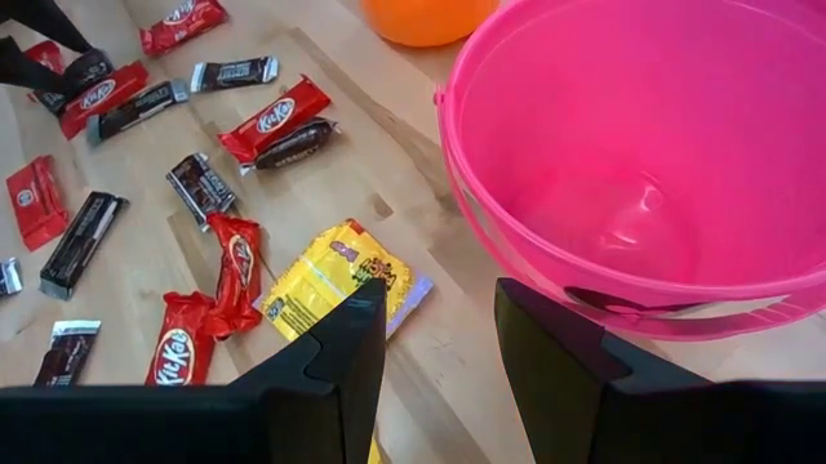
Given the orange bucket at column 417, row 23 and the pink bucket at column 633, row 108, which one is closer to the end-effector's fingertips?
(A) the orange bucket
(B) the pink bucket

B

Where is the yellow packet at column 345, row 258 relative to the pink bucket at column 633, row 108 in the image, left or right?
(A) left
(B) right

A

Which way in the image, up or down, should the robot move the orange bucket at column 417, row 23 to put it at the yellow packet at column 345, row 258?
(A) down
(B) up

A

